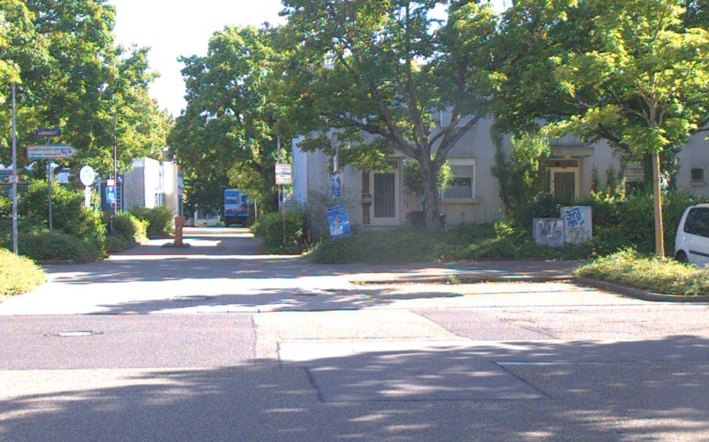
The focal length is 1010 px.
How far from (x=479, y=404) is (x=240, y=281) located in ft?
44.1

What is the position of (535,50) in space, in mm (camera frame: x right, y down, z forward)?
(4829, -4363, 27351)

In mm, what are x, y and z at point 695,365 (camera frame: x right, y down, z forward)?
(3244, 1318, 9876)

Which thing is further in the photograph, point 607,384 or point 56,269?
point 56,269

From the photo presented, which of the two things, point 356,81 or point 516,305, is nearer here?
point 516,305

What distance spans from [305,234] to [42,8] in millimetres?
13298

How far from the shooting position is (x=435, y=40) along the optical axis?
28.9 m

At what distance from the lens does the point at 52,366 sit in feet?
32.2

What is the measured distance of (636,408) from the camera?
790cm

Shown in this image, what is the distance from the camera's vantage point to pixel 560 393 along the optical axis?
27.9ft

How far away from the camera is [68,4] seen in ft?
86.8

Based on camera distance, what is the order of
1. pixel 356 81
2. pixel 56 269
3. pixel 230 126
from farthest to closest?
pixel 230 126, pixel 356 81, pixel 56 269

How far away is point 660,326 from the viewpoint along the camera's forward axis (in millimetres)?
13361

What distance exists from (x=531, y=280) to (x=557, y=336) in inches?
379

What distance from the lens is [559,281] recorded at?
21.6m

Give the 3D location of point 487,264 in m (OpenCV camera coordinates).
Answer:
(3.29, 1.02, 25.31)

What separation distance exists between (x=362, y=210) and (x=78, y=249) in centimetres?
1333

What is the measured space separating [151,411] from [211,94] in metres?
51.0

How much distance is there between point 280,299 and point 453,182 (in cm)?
2499

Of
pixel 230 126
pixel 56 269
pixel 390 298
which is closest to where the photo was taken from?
pixel 390 298

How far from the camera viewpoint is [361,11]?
98.8 feet

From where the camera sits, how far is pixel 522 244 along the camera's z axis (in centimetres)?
2747

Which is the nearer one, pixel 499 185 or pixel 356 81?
pixel 356 81
